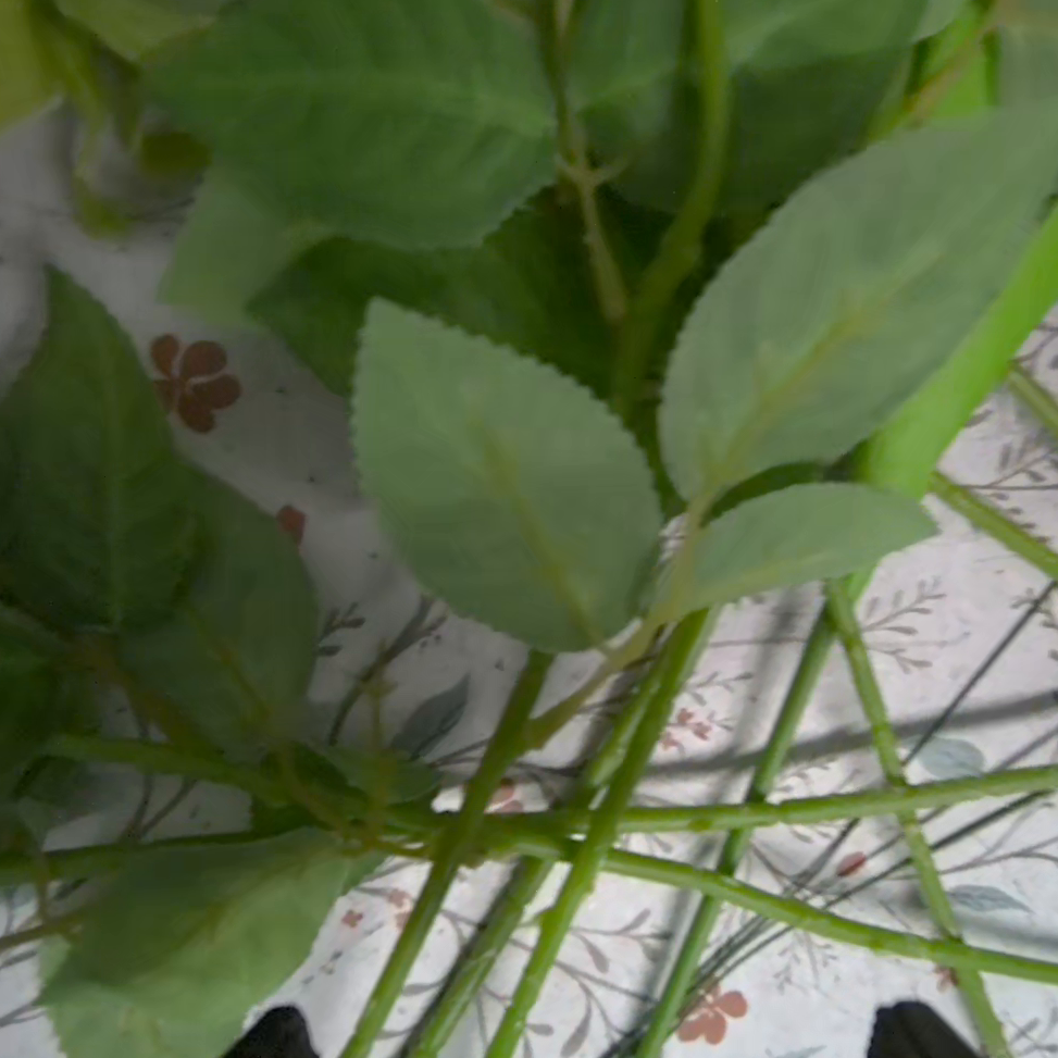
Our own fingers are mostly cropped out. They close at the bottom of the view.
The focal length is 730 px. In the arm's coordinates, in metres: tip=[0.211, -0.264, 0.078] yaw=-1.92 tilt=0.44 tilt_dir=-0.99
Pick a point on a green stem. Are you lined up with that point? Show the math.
Green stem: at (505, 743)
Going straight down, the gripper lands at: (508, 849)
Gap right in the picture ~ -0.006 m
Gap up in the picture ~ 0.030 m
Picture right, in the arm's axes = (cos(yaw), sin(yaw)) = (cos(-1.92), sin(-1.92)) = (-0.342, -0.940)
Picture up, in the arm's axes = (-sin(yaw), cos(yaw)) = (0.940, -0.342)
Move = gap right * picture right + gap up * picture up = -0.006 * (-0.342, -0.940) + 0.030 * (0.940, -0.342) = (0.030, -0.005) m
Goal = tip + move = (0.211, -0.264) + (0.030, -0.005) = (0.241, -0.269) m
Length of the move = sqrt(0.030**2 + (-0.005)**2) = 0.030 m
Lined up (within 0.02 m)? 0.030 >= 0.02, so no
